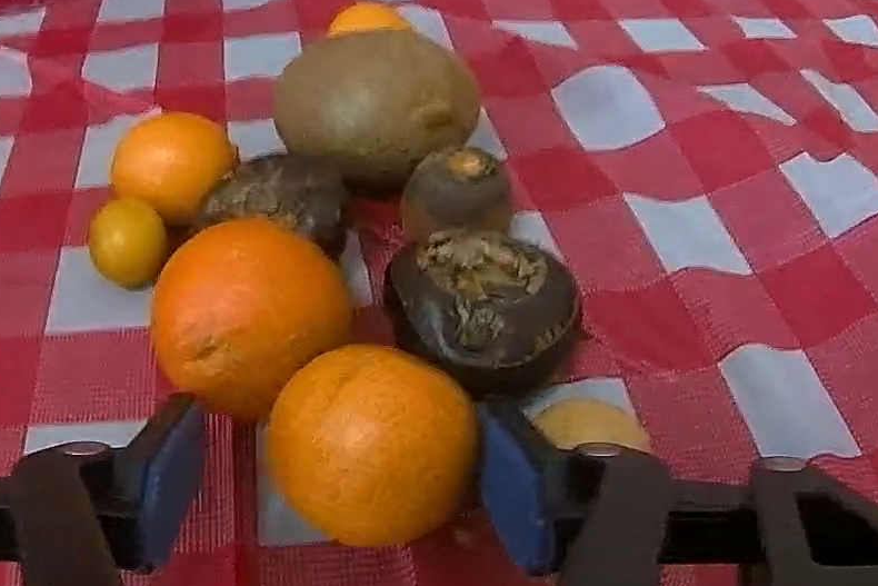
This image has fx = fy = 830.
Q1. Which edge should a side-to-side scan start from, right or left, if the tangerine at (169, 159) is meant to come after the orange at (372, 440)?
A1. Right.

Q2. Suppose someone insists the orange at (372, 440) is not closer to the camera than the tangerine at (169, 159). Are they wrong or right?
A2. Wrong.

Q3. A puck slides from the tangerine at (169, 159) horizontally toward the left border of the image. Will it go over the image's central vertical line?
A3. No.

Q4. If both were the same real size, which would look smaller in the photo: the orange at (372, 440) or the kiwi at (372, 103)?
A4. The kiwi.

